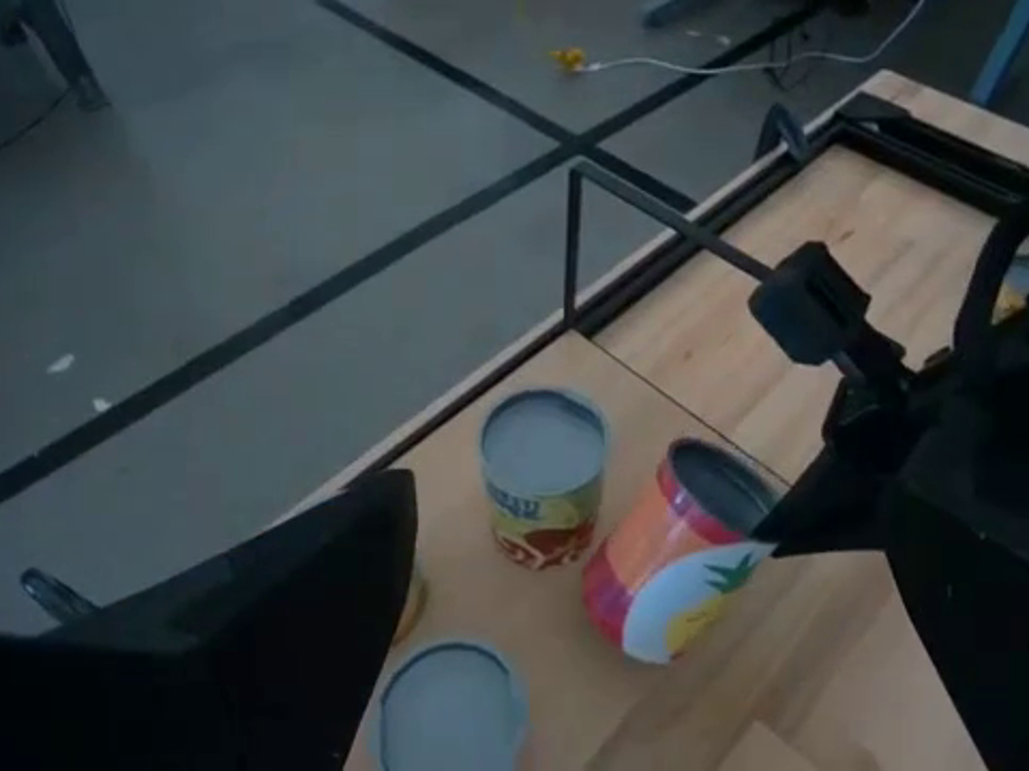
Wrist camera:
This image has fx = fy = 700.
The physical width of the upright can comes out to 5.6cm.
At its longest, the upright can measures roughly 9.6cm.
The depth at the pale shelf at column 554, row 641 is 35.9cm.
